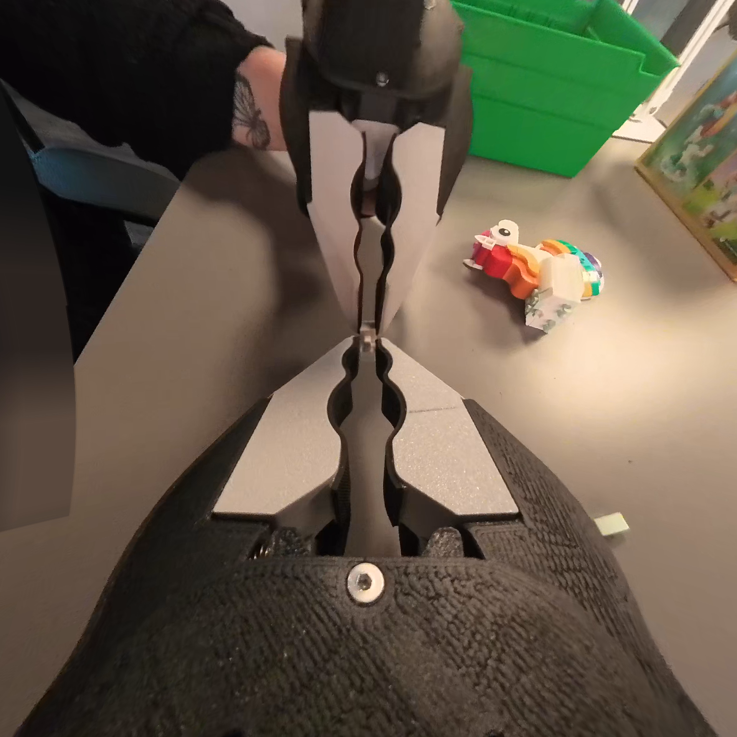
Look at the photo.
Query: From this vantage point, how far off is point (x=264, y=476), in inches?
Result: 2.8
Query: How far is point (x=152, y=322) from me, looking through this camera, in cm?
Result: 18.2
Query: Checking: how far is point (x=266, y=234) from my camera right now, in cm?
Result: 23.0
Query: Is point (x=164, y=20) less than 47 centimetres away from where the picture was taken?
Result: yes
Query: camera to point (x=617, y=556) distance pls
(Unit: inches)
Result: 6.3
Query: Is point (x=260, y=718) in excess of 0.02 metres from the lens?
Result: yes
